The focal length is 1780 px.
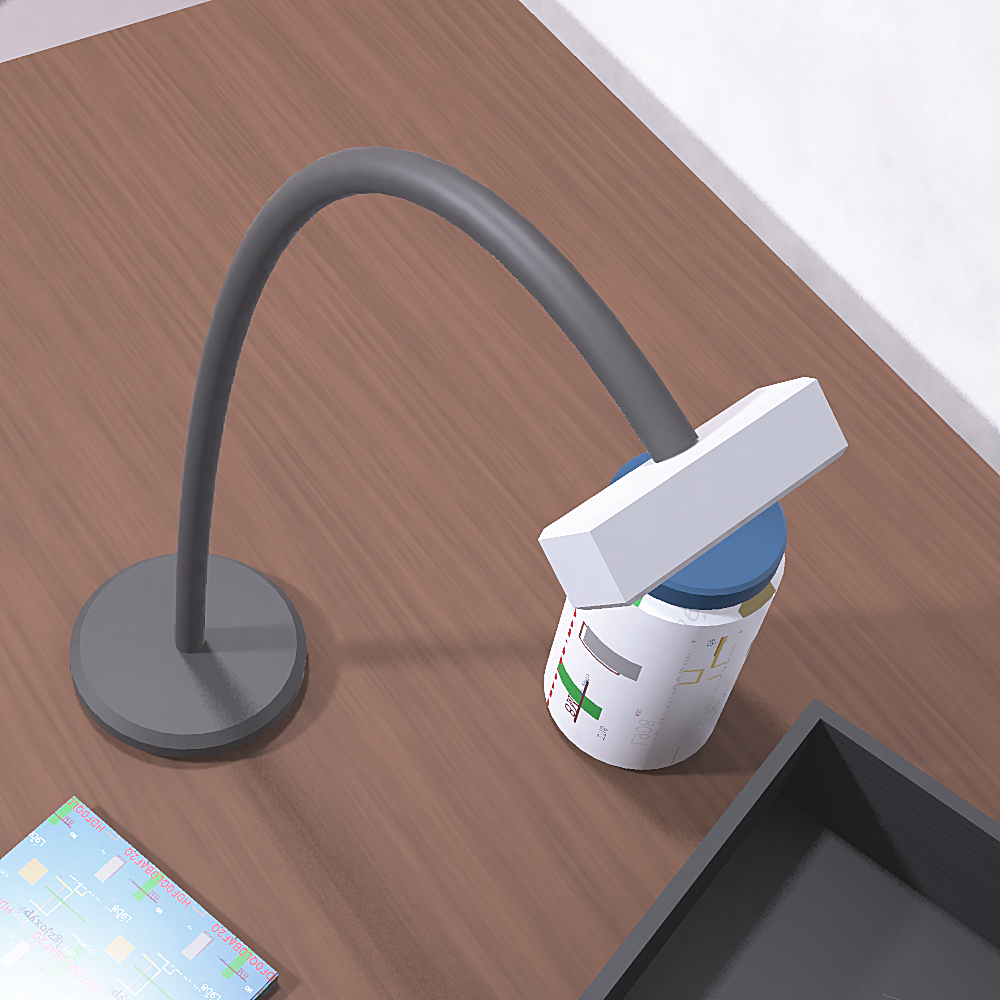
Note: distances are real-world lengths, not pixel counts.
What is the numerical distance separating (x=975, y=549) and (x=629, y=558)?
1.886 feet

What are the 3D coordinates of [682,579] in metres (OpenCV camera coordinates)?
(0.077, 0.034, 0.757)

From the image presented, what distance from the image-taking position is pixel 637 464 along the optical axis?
2.599 feet

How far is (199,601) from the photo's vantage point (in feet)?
2.703

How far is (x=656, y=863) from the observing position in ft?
2.765

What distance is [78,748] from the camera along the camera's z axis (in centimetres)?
83.7

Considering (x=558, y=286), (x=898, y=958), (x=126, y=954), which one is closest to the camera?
(x=558, y=286)

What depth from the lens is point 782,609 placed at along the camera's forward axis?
94.5cm

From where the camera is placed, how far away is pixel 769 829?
2.818 ft

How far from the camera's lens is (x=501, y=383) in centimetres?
101.5

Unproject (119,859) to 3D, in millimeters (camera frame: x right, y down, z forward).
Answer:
(-170, 160, 796)

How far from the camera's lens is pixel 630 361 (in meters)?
0.483

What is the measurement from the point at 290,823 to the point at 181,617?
0.356ft

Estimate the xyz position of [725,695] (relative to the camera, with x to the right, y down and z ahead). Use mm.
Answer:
(107, 92, 843)

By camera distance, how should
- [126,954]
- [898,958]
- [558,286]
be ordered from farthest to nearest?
[898,958] > [126,954] > [558,286]

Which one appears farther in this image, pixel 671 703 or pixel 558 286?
pixel 671 703

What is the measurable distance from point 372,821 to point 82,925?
0.140m

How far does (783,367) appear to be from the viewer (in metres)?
1.054

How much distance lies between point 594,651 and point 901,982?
20.8cm

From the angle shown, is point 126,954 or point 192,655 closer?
point 126,954

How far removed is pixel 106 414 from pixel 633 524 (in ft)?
1.832

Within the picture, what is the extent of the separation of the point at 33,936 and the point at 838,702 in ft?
1.345

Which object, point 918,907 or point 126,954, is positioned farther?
point 918,907
